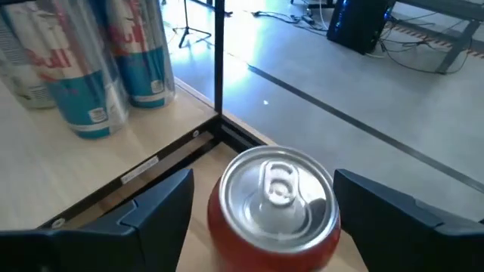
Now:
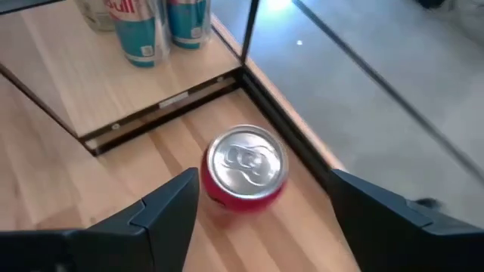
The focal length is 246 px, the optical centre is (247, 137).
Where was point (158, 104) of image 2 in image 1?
[120, 179]
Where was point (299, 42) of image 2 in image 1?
[265, 102]
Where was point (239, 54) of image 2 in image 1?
[212, 106]
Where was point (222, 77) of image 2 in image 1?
[198, 131]
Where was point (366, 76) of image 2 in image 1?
[335, 118]
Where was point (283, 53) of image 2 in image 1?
[253, 114]
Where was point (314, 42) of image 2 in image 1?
[280, 99]
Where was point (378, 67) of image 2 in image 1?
[343, 108]
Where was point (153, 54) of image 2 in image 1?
[107, 118]
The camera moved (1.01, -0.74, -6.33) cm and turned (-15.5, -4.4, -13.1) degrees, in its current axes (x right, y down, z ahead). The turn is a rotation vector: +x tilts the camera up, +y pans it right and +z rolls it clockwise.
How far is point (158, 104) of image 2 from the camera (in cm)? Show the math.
In image 1: (120, 179)
Lens distortion: small
Without the rotation = (120, 179) rotated by (15.5, 4.4, 13.1) degrees = (144, 85)
Shift in y = 85 - 104 = -19 px
Pixels from centre = 85 - 137 = -52 px
Depth = (focal length * move down - pixels from centre * move ahead) / shift = (246 * (-0.74) - (-52) * (-6.33)) / (-19) = (-182.04 - 329.16) / (-19) = -511.2 / (-19) = 26.9 cm
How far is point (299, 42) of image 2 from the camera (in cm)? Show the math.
In image 1: (265, 102)
Lens distortion: small
Without the rotation = (265, 102) rotated by (15.5, 4.4, 13.1) degrees = (302, 37)
Shift in y = 37 - 42 = -5 px, too small to triangulate
Estimated depth: about 171.8 cm
